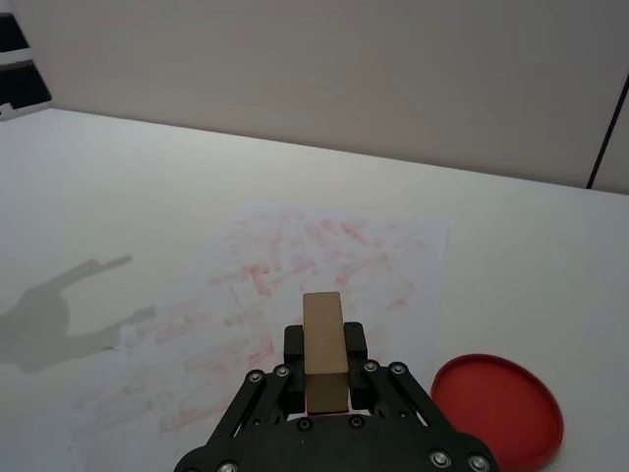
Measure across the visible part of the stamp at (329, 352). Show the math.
Physical size ≈ 1.7 cm
Endpoints: (303, 353), (346, 352)
Size in the image = √((346 - 303)² + (353 - 352)²) = 43 px
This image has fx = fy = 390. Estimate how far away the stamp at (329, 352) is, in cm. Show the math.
Depth = focal length × physical size / size in the image = 390 × 1.7 / 43 = 15.4 cm
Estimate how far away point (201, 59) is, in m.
0.570
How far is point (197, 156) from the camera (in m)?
0.502
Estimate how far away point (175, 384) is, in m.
0.244
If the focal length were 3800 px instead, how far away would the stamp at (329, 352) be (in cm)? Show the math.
Depth = focal length × physical size / size in the image = 3800 × 1.7 / 43 = 150.2 cm
